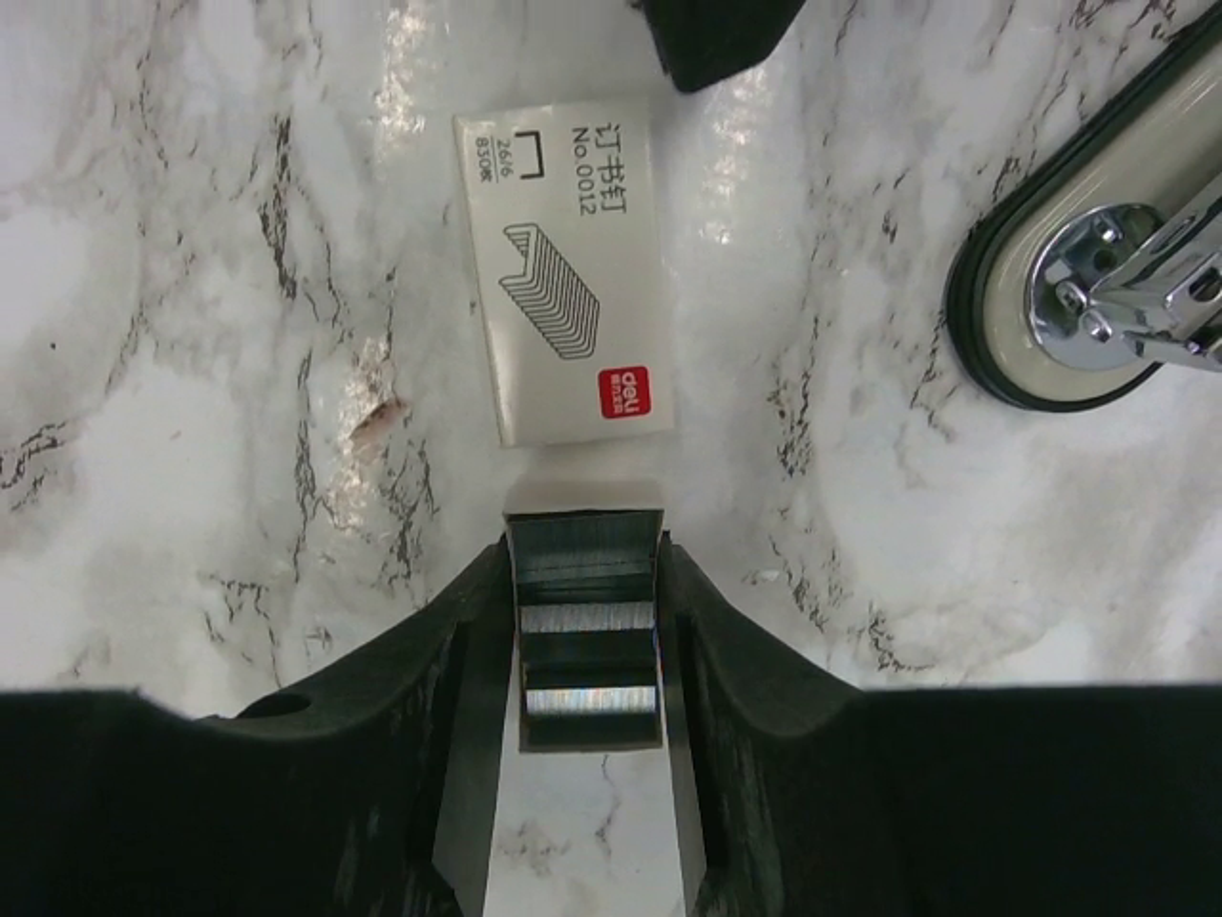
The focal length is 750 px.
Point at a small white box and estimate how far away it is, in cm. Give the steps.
Position in the image: (558, 180)
Edge pixels: (550, 105), (591, 437)
Span in the image = √((591 − 550)² + (437 − 105)²) = 335 px
Real span ≈ 5.3 cm
Depth = focal length × real span / span in the image = 750 × 5.3 / 335 = 11.9 cm
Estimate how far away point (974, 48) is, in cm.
12.7
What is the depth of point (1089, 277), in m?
0.127
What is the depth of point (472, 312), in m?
0.139
